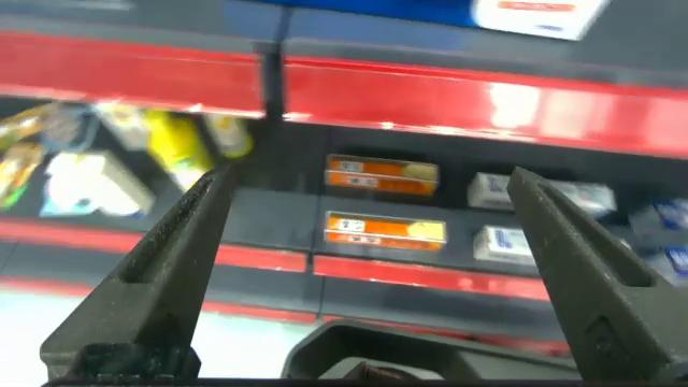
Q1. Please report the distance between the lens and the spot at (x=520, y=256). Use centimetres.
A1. That's 55 centimetres.

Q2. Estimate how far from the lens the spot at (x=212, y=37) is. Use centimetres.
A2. It's roughly 20 centimetres from the lens.

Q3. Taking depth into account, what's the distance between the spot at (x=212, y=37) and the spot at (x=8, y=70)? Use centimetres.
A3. Looks like 14 centimetres.

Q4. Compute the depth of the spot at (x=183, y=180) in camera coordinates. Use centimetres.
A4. About 50 centimetres.

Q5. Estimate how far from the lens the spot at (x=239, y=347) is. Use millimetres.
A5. I'd estimate 900 millimetres.

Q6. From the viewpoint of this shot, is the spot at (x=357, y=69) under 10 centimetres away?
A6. no

